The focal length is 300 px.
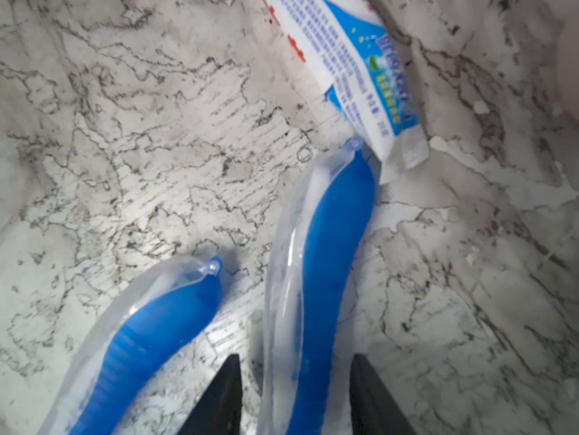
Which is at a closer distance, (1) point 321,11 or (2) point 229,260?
(1) point 321,11

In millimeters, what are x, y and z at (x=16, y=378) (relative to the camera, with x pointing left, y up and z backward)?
(101, -56, -116)

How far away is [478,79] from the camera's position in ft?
0.308

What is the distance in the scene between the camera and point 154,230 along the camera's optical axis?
108 mm

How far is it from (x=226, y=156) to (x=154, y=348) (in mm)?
60

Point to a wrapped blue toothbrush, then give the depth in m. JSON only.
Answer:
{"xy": [320, 246], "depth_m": 0.084}

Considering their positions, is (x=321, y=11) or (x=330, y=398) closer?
(x=321, y=11)

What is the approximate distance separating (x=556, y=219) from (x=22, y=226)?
0.186 m

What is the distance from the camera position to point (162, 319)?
0.297ft

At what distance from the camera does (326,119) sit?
99 millimetres

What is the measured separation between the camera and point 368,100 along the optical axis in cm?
8.1

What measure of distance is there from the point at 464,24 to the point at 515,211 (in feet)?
0.194

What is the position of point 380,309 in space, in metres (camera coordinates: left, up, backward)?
(-0.031, -0.028, -0.101)

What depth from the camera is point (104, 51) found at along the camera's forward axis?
107 mm

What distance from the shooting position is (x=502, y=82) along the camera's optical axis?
0.306 ft

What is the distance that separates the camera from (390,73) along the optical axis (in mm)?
79

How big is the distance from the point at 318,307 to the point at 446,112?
7.2 centimetres
